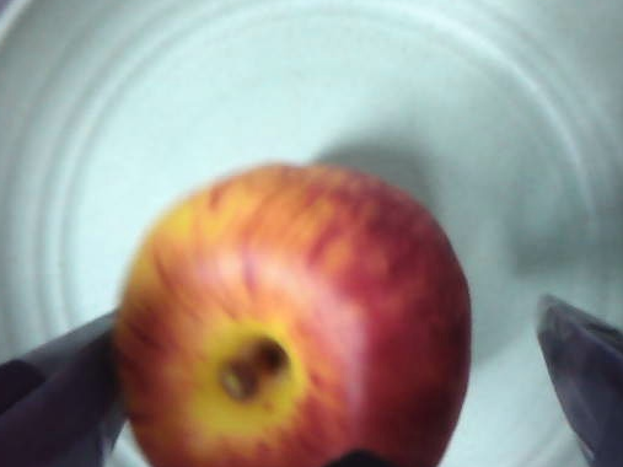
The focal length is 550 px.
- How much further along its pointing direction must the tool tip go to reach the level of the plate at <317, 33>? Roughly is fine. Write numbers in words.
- Four centimetres
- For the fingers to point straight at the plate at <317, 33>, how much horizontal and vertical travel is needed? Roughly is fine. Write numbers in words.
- One centimetre left / six centimetres up
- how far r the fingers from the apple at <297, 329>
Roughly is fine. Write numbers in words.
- Five centimetres
